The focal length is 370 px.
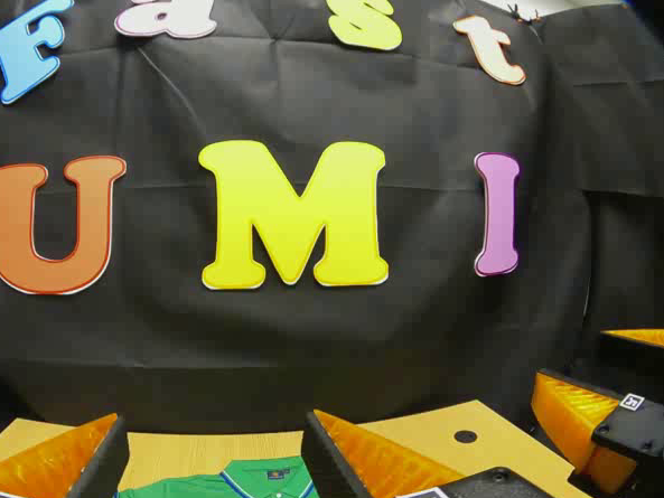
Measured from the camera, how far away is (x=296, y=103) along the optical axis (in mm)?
644

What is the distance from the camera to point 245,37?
63.3 cm

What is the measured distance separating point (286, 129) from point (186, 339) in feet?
1.54

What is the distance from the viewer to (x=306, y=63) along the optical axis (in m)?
0.66

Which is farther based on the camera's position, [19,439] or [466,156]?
[466,156]

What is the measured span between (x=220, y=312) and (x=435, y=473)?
1.751 ft

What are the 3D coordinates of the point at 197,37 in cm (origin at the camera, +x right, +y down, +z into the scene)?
(-23.5, -51.9, 59.9)

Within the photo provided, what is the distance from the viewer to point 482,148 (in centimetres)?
73.1

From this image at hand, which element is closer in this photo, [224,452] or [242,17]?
[224,452]

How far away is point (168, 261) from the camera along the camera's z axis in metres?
0.56

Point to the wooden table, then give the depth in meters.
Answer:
[167, 453], 0.484 meters

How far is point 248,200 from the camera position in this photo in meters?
0.60

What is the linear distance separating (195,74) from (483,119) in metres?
0.63

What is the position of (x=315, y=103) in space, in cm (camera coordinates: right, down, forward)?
(-1.4, -32.3, 65.6)

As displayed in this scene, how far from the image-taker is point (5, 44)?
0.45 meters

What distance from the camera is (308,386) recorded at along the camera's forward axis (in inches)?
24.27

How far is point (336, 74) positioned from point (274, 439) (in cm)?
83.8
